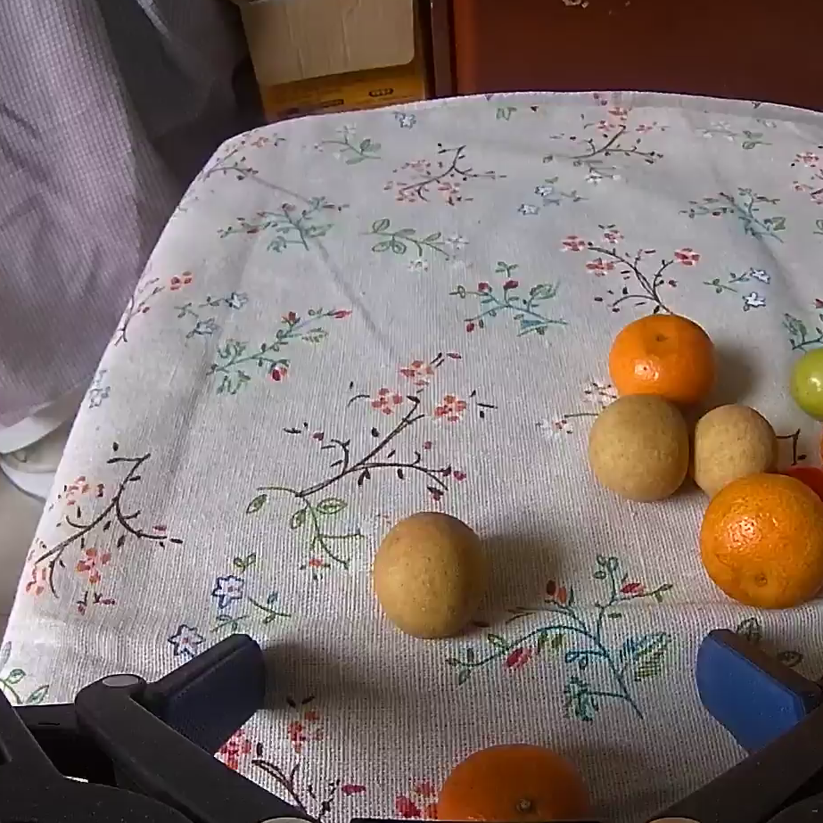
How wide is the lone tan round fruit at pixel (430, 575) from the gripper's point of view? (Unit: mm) 25 mm wide.
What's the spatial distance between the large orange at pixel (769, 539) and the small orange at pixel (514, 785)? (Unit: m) Approximately 0.079 m.
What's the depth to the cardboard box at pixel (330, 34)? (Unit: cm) The cardboard box at pixel (330, 34) sits about 38.7 cm away.
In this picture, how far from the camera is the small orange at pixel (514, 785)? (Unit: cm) Somewhere near 11.2 cm.
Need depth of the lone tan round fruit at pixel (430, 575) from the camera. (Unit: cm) It's about 14.3 cm away.
